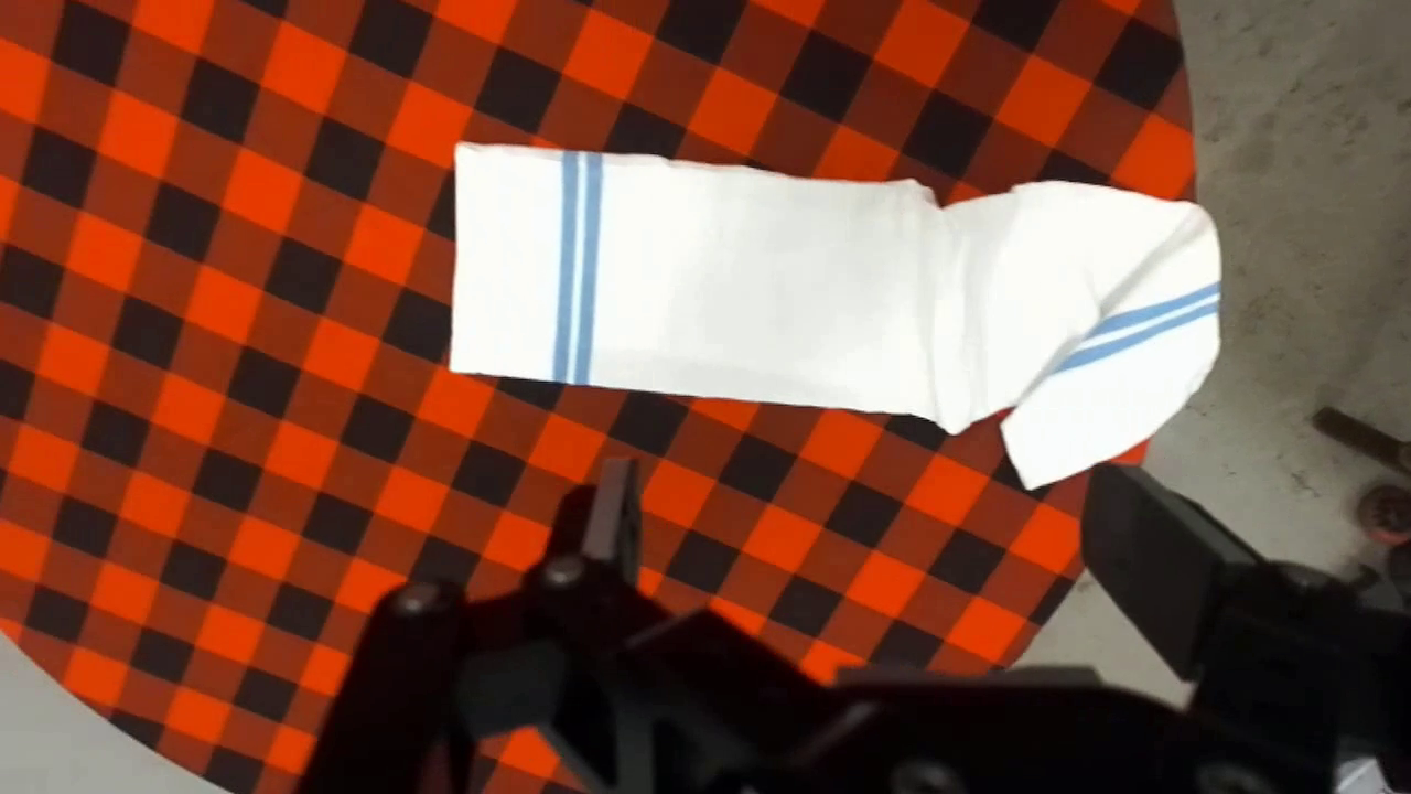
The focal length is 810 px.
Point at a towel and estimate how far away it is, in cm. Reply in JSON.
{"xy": [674, 277], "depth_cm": 50.8}
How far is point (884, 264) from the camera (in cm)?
50.2
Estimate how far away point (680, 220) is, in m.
0.497
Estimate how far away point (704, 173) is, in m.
0.489
